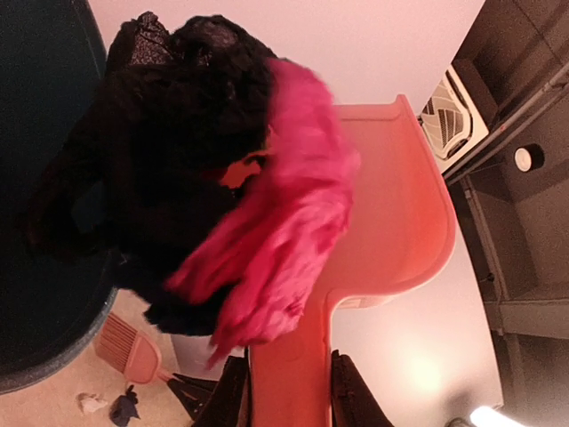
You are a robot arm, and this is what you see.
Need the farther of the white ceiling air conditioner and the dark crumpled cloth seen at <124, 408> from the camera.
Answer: white ceiling air conditioner
